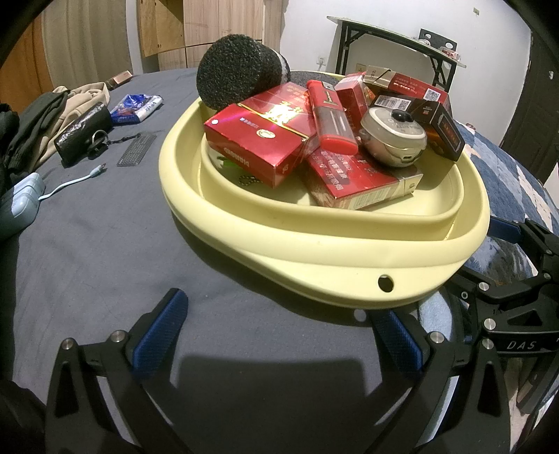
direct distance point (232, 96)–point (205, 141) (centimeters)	3.6
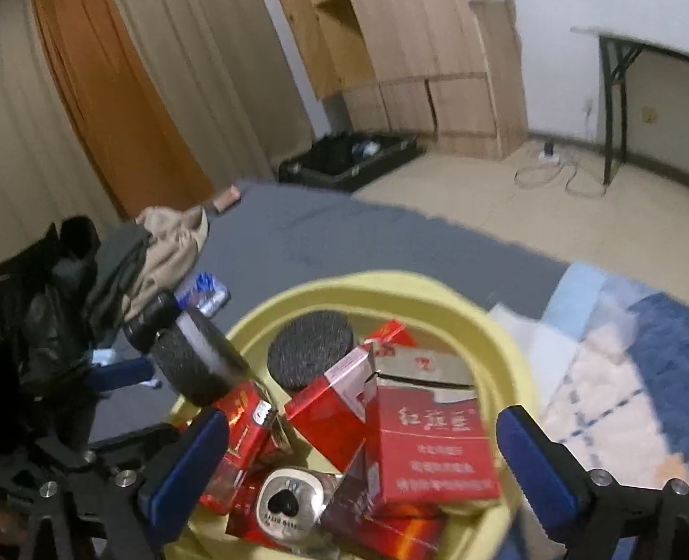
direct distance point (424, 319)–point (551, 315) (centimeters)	8.9
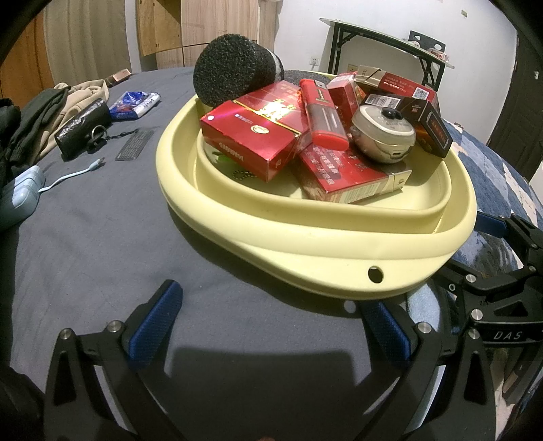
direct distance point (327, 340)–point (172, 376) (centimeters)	7.5
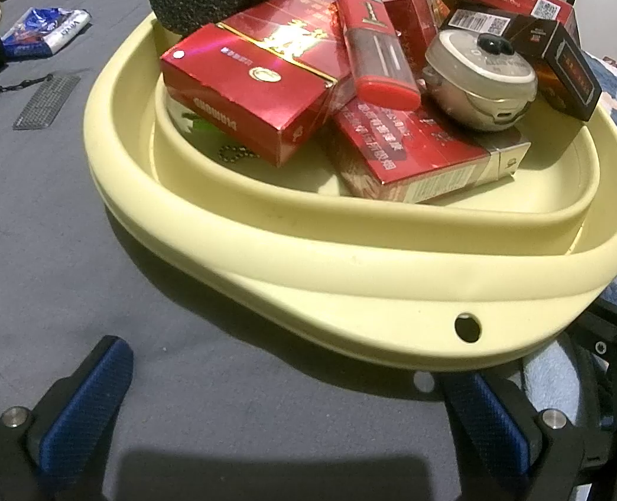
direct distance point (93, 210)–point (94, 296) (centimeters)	3.6
